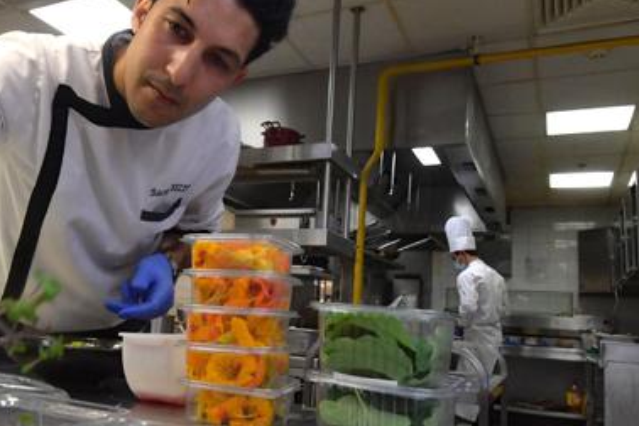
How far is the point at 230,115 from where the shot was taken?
1.84 m

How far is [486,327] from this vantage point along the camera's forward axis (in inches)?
203

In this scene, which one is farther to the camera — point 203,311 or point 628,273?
point 628,273

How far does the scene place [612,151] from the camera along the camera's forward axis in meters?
6.23

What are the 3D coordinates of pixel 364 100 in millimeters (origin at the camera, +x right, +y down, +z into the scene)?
(288, -763, 4190)

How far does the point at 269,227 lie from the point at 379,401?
113 inches

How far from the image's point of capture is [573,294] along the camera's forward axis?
27.6 feet

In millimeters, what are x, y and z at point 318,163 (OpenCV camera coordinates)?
(-15, -269, 3296)

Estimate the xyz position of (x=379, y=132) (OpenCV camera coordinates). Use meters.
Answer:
(0.36, -0.51, 3.92)

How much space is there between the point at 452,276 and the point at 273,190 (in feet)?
16.0

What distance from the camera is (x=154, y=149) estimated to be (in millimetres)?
1541

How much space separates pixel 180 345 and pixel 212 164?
748 millimetres

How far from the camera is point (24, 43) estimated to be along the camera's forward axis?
4.38 feet

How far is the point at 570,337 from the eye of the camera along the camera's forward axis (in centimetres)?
635

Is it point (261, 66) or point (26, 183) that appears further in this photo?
point (261, 66)

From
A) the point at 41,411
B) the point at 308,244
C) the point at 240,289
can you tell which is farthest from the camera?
the point at 308,244

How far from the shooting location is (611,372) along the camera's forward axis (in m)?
4.39

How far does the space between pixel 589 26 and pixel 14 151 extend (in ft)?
11.6

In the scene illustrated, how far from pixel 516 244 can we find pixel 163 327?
21.0 ft

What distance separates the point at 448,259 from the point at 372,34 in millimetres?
5160

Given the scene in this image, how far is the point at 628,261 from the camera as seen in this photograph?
20.5ft

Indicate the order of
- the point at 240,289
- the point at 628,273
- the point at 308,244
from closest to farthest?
the point at 240,289
the point at 308,244
the point at 628,273

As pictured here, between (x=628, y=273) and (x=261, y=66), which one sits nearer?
(x=261, y=66)
